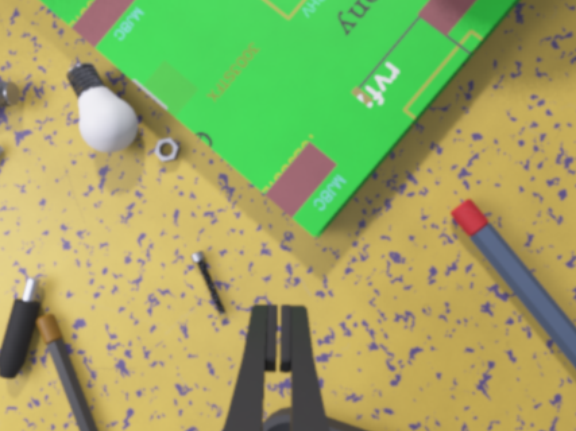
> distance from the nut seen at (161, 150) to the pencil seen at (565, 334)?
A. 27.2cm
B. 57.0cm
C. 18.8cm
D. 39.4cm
C
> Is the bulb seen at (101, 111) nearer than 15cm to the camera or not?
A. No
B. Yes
A
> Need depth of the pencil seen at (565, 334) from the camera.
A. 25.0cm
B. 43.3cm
A
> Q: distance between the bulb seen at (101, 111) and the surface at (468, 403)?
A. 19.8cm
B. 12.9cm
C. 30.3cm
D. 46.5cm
A
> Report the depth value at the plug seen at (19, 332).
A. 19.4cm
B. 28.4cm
B
